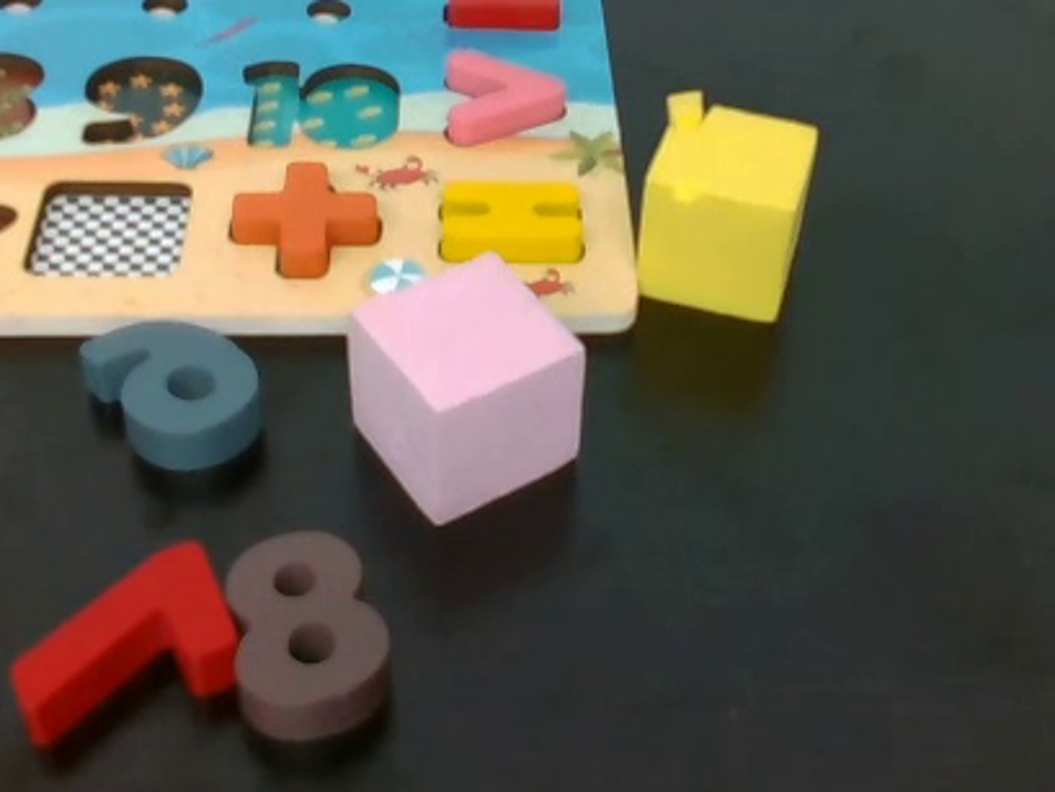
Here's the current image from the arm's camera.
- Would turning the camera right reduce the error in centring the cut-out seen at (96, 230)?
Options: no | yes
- no
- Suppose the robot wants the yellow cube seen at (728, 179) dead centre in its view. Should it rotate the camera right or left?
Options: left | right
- right
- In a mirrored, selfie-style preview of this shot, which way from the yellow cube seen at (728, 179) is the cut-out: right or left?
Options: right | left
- right
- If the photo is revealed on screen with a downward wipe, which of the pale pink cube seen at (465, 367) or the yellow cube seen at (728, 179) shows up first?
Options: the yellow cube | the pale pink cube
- the yellow cube
